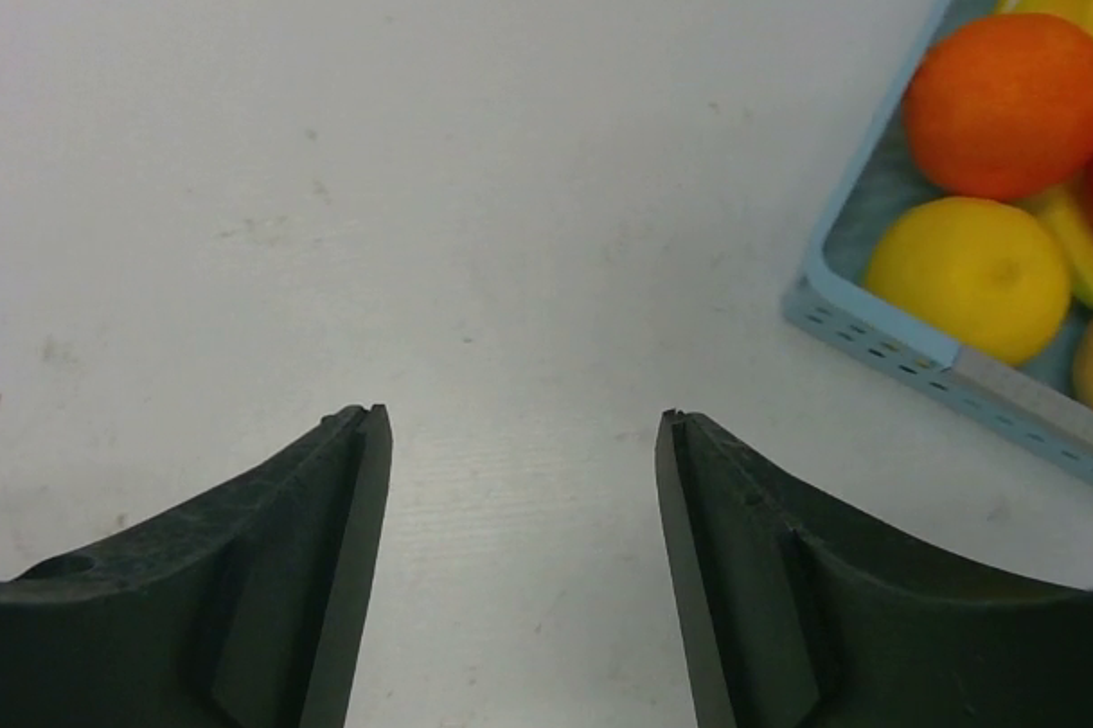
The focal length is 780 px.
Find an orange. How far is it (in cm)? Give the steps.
Pixel: (1009, 103)
Opposite edges: (1010, 15), (1010, 200)
Size in the image = 200 − 15 = 185 px
True size ≈ 7.1 cm
Depth = focal length × true size ÷ size in the image = 780 × 7.1 ÷ 185 = 29.9 cm
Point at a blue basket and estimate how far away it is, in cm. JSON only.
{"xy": [1020, 399], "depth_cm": 27.2}
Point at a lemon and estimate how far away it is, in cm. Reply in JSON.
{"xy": [968, 263], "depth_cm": 29.1}
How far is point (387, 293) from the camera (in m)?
0.385
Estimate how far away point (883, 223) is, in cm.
37.3
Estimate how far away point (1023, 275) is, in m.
0.290
